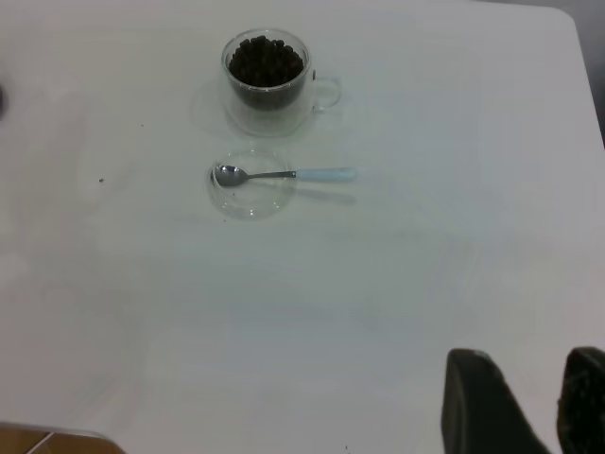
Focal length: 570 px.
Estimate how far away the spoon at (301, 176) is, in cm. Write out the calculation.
Actual size ≈ 14.1 cm
Edge pixels: (211, 175), (352, 178)
Size in the image = √((352 - 211)² + (178 - 175)²) = 141 px
Distance = focal length · actual size / size in the image = 570 · 14.1 / 141 = 57.0 cm
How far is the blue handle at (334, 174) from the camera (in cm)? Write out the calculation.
Actual size ≈ 6.0 cm
Edge pixels: (296, 174), (355, 174)
Size in the image = 355 - 296 = 59 px
Distance = focal length · actual size / size in the image = 570 · 6.0 / 59 = 58.0 cm
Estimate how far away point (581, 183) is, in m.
0.576
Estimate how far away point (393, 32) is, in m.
0.686
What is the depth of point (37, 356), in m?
0.479
